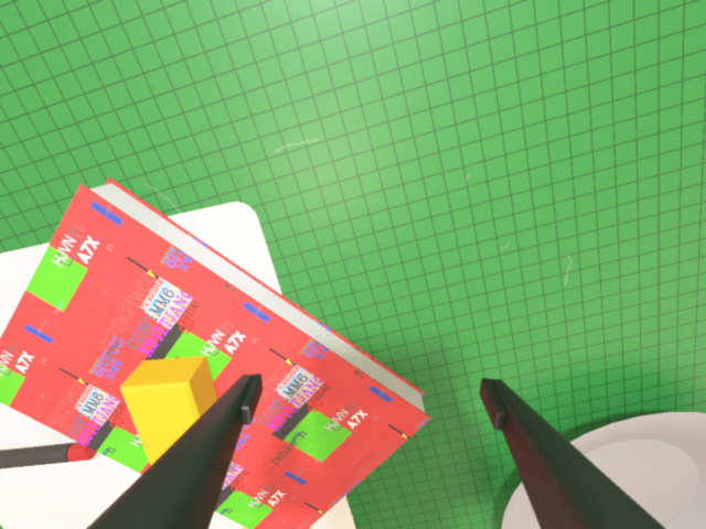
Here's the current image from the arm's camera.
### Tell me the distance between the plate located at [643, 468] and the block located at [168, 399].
0.265m

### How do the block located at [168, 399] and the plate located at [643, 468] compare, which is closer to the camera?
The block

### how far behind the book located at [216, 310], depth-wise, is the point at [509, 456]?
0.056m

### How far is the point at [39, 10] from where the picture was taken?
0.145m

